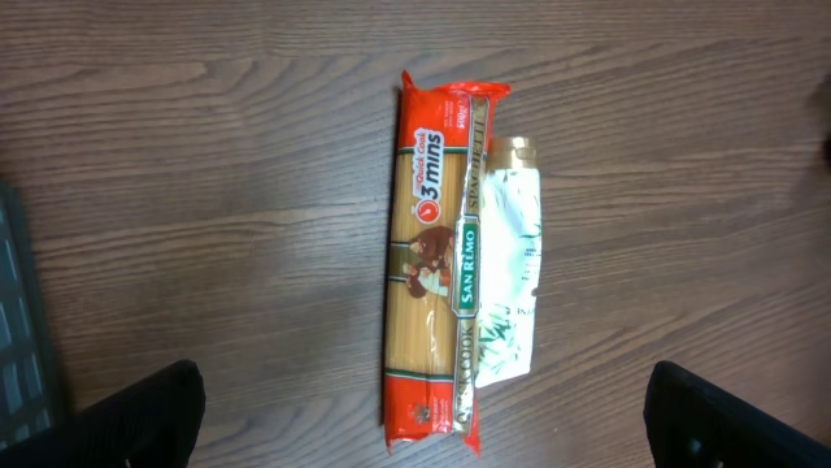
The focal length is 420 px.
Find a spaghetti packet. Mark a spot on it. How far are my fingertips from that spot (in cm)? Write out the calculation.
Where the fingertips would meet: at (412, 384), depth ≈ 9.5 cm
Spaghetti packet: at (434, 273), depth ≈ 33.4 cm
Ahead = object depth - fingertip depth = 33.4 - 9.5 = 23.9 cm
Right of the fingertips ≈ 1.4 cm
Down from the fingertips ≈ -0.3 cm
Total distance = √(ahead² + right² + down²) = √(23.9² + 1.4² + (-0.3)²) = 23.9 cm
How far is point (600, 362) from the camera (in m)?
0.42
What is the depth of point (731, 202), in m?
0.46
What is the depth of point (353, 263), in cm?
35.8
